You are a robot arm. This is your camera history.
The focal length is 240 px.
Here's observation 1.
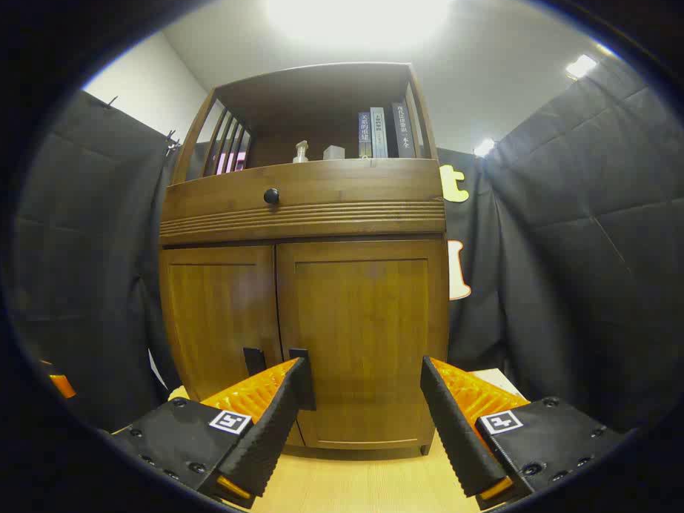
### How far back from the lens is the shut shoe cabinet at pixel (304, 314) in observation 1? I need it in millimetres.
Approximately 371 millimeters

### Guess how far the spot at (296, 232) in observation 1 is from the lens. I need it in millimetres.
Approximately 378 millimeters

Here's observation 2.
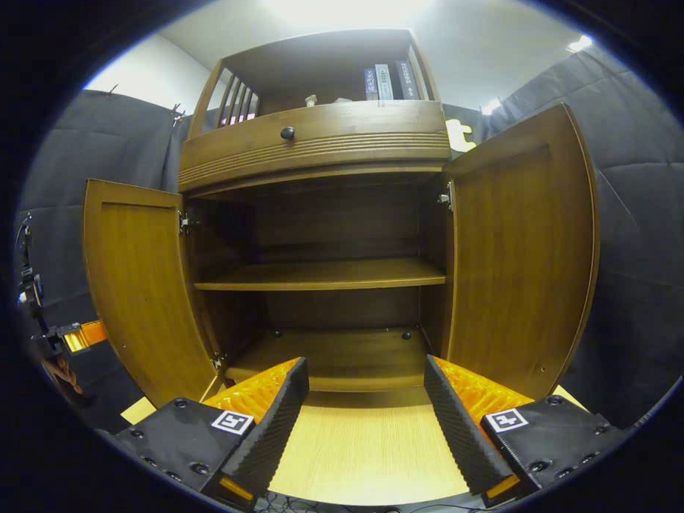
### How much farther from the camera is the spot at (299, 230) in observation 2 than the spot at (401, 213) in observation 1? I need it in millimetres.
350 millimeters

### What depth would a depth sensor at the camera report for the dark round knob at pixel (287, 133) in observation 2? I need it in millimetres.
Approximately 367 millimeters

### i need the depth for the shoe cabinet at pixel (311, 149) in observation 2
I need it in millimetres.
Approximately 383 millimeters

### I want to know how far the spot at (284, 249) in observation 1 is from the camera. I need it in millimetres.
Approximately 380 millimeters

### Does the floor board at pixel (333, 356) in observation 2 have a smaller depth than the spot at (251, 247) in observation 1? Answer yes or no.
No

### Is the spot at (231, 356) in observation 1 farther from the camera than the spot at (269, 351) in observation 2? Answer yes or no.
No

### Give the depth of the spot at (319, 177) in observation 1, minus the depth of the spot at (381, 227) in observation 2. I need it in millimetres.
-312 millimeters

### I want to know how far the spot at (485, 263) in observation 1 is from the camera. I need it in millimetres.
Approximately 989 millimeters

